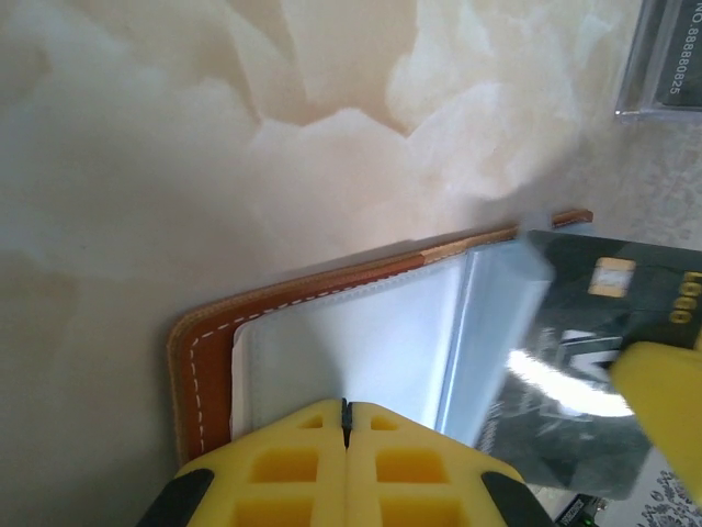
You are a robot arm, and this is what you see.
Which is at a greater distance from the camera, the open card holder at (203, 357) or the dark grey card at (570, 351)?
The dark grey card is deeper.
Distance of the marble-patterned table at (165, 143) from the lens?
The depth is 2.2 inches.
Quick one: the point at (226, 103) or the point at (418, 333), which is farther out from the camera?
The point at (418, 333) is the farther one.
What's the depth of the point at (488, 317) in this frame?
The point at (488, 317) sits about 4.4 inches away.
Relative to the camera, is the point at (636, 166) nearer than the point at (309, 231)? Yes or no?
No
